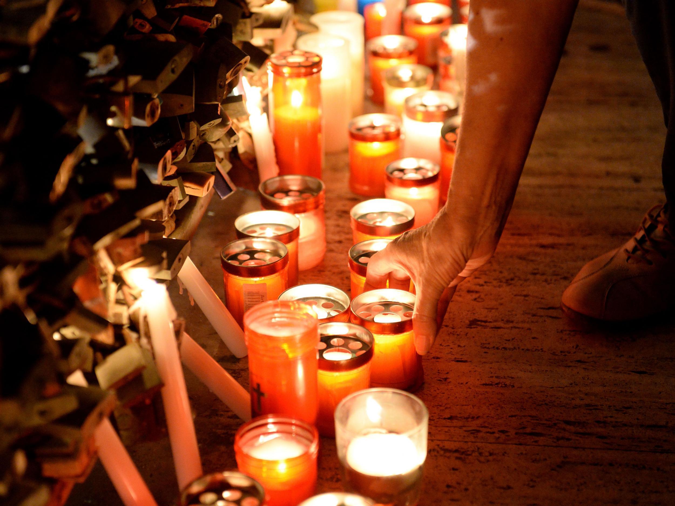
check: width of the red votive candle in glass located at [296, 111] < 5 in? (yes/no) -> yes
Whats the length of the metal candle lid with holes located at [319, 299]
Reply in plain English. -> Approximately 2.3 in.
Who's closer to the camera, the metal candle lid with holes located at [319, 299] or the red votive candle in glass located at [296, 111]? Reply in plain English. -> the metal candle lid with holes
